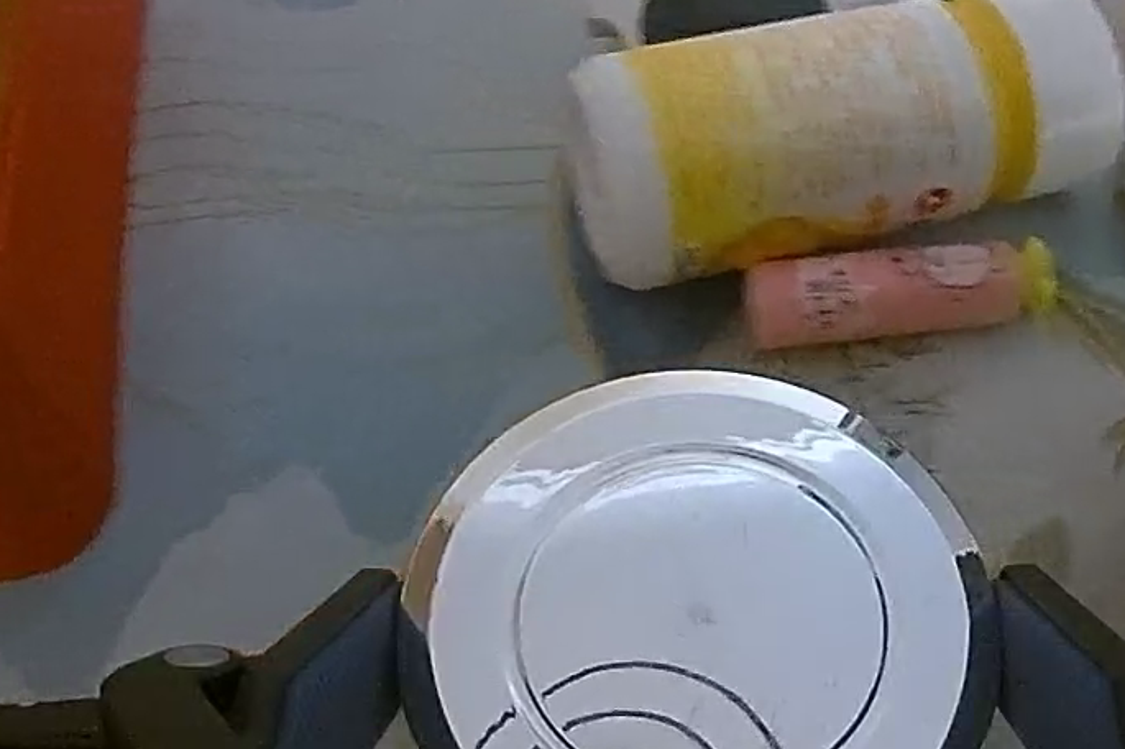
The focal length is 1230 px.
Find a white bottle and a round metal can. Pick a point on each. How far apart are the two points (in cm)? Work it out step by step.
White bottle: pixel (835, 132), depth ≈ 21.7 cm
Round metal can: pixel (697, 657), depth ≈ 13.2 cm
Offset in the image plane ≈ 7.3 cm
Depth offset = 21.7 - 13.2 = 8.5 cm
Straight-line distance = sqrt(offset in the image plane^2 + depth offset^2) = sqrt(7.3^2 + 8.5^2) = 11.2 cm
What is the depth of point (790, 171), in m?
0.217
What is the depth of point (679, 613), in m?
0.136
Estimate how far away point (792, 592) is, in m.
0.138
